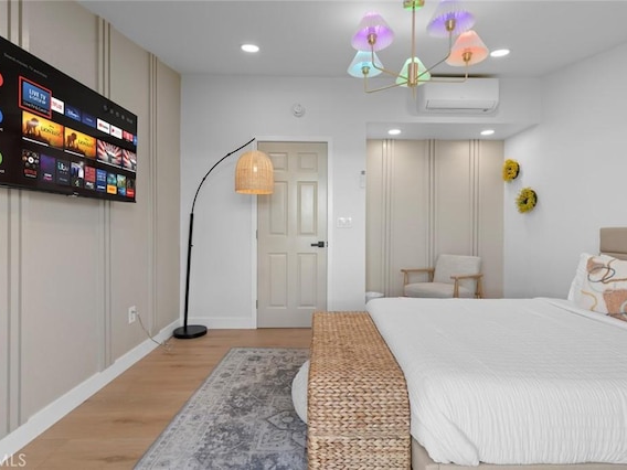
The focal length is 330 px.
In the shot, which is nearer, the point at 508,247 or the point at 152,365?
the point at 152,365

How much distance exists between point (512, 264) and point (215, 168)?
3.68 metres

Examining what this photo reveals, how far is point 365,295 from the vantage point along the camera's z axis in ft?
12.3

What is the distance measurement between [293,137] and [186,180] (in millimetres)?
1251

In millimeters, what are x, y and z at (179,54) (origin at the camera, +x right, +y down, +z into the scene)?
(-1233, -1665, 3077)

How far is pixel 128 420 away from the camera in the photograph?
1942 millimetres

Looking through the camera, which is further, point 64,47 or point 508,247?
point 508,247

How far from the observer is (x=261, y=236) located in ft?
12.1

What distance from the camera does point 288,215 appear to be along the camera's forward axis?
3699 millimetres

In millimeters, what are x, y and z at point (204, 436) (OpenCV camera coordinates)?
(-573, 1067, 1764)

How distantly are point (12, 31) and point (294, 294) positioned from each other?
9.59 feet

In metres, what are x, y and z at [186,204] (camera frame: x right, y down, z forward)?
(-1.38, -0.33, 3.62)

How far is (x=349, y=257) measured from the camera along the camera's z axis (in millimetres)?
3630

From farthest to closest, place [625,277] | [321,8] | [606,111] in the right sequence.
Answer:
[606,111]
[321,8]
[625,277]

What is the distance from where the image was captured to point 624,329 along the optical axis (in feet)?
5.69

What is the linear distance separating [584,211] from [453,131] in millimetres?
1556

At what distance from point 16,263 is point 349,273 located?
8.93 feet

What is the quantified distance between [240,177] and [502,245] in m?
3.35

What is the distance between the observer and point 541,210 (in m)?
3.50

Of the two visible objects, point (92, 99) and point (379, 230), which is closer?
point (92, 99)

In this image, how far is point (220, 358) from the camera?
9.31 feet

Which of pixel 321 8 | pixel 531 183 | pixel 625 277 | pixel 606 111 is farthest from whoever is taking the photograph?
pixel 531 183

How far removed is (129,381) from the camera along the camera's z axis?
2446 mm
